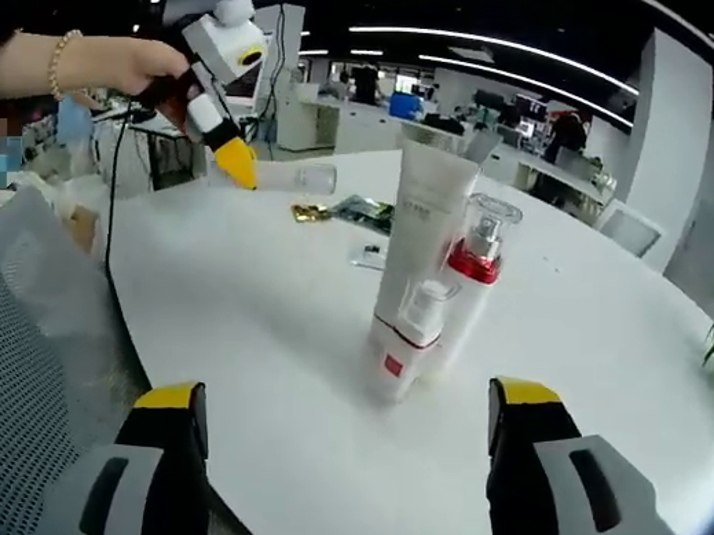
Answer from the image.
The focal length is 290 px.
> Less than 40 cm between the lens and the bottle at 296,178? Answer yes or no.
yes
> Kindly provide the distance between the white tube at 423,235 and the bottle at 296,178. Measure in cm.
around 12.6 cm
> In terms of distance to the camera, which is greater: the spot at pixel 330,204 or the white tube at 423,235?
the spot at pixel 330,204
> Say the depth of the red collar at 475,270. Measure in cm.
around 18.2 cm
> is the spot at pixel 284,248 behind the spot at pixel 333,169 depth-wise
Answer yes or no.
yes
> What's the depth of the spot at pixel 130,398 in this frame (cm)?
around 17.9 cm
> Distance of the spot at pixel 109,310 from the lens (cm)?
around 24.3 cm
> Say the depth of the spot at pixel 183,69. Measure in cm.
around 17.8 cm
